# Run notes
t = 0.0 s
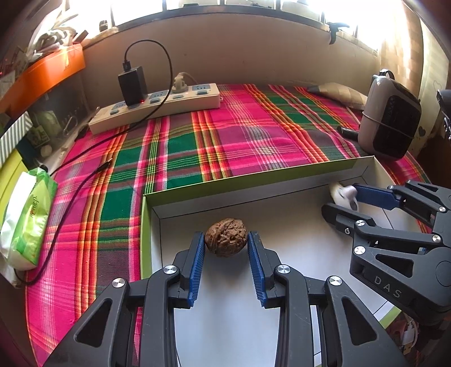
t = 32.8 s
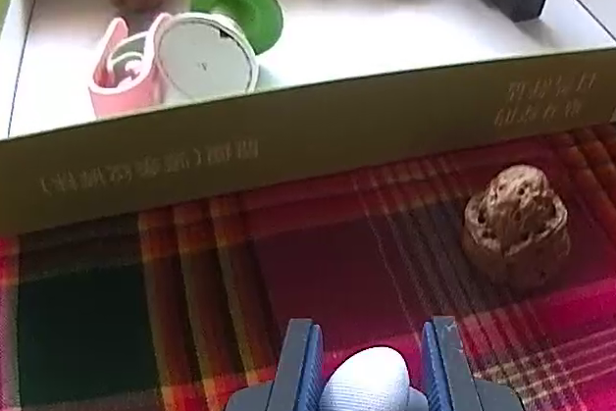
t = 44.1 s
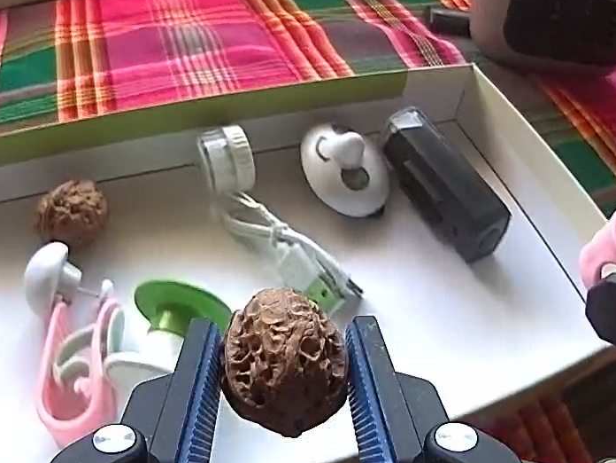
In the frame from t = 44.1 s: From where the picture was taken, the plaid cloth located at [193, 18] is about 33.2 cm away.
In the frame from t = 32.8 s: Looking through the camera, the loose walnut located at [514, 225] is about 13.9 cm away.
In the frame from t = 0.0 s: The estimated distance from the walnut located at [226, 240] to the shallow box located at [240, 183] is 4.5 cm.
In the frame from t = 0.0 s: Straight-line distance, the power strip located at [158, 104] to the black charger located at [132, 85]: 6.4 cm.
